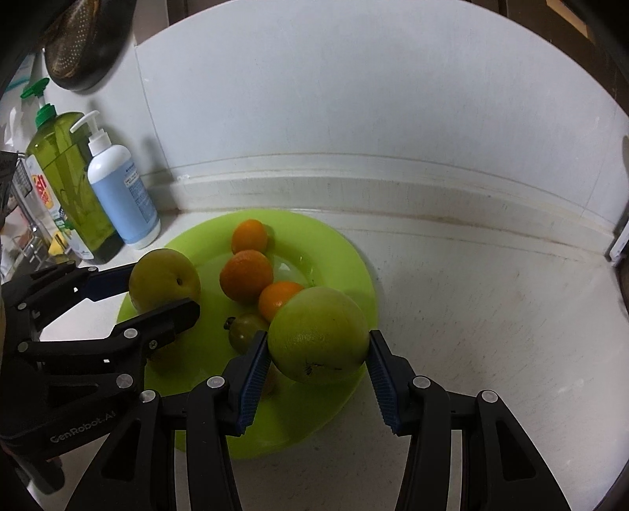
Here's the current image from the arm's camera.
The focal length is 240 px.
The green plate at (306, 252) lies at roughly 0.20 m from the camera.
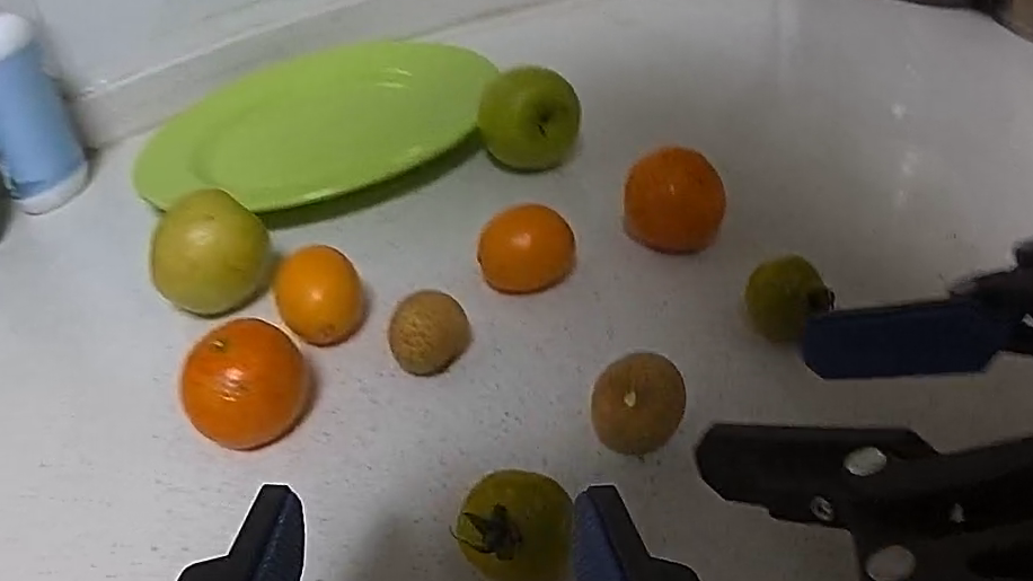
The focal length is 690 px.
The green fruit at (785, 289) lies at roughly 0.21 m from the camera.
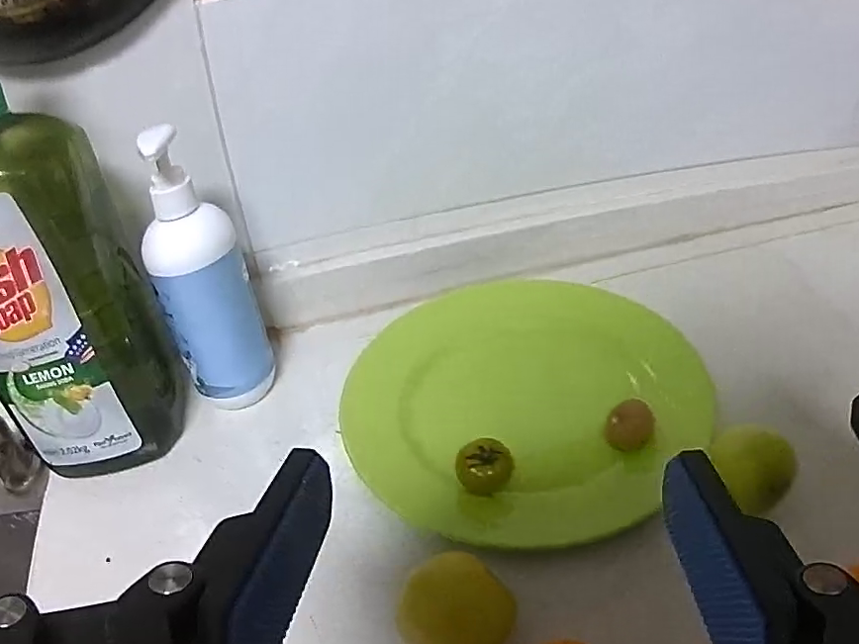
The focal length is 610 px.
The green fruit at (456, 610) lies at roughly 0.22 m from the camera.
